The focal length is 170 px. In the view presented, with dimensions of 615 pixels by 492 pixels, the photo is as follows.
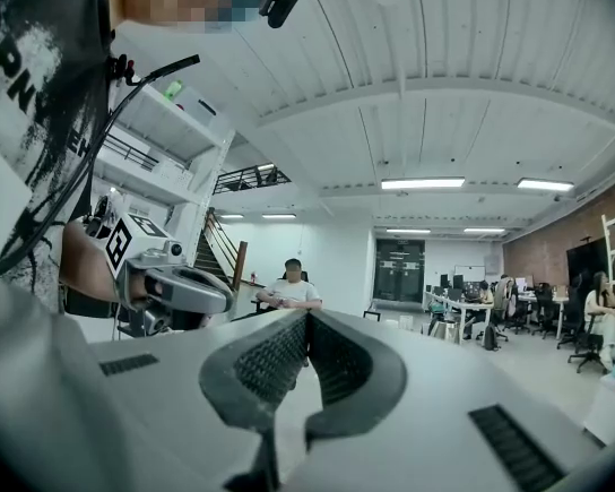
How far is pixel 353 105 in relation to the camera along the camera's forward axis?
1291mm

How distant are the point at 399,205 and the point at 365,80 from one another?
320.9 centimetres

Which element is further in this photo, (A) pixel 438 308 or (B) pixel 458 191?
(B) pixel 458 191

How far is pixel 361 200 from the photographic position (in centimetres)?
391.9

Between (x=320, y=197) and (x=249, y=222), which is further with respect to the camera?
(x=249, y=222)

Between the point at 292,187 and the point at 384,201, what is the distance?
2296 mm

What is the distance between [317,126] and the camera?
1.901 metres

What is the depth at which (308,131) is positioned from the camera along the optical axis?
2.029 meters

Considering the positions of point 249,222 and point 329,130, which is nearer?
point 329,130

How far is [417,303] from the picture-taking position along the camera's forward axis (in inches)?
203.61

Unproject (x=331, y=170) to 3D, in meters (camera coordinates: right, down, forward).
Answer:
(0.444, -1.381, 2.887)

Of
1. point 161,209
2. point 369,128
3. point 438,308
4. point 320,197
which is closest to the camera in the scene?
point 438,308

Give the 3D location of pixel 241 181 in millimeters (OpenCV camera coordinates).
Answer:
(-2236, -2123, 5226)

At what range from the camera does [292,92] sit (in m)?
1.422

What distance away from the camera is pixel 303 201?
14.302 feet

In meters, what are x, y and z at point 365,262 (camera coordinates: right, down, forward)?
(1.483, 0.451, 4.220)

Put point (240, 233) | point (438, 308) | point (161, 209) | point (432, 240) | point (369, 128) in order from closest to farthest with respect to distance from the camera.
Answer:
1. point (438, 308)
2. point (161, 209)
3. point (369, 128)
4. point (432, 240)
5. point (240, 233)

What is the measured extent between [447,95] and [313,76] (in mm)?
1289

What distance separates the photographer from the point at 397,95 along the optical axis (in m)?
1.059

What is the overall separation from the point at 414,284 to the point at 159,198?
21.973 feet

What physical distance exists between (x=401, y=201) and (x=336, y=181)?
1700 mm

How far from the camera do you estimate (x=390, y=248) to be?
19.312 ft

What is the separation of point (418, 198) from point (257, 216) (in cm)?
512.5
